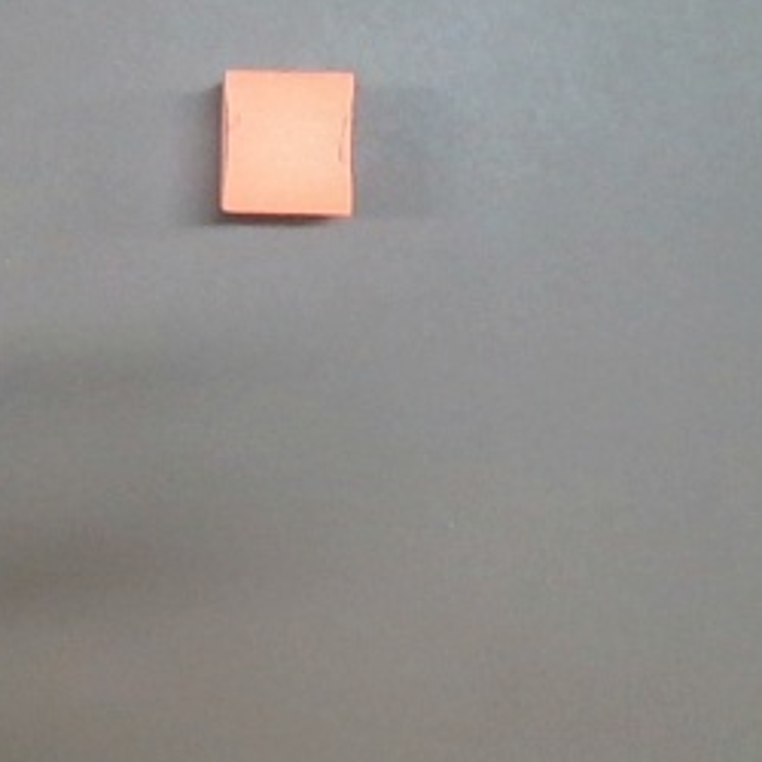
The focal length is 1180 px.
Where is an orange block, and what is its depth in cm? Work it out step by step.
Location: (288, 117)
Opposite edges: (286, 215), (289, 72)
Size in pixels = √((289 − 286)² + (215 − 72)²) = 143 px
True size ≈ 6.4 cm
Distance from the camera = focal length × true size / size in pixels = 1180 × 6.4 / 143 = 52.8 cm
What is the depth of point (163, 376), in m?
0.606
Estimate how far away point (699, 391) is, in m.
0.602
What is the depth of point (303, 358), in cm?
60.3
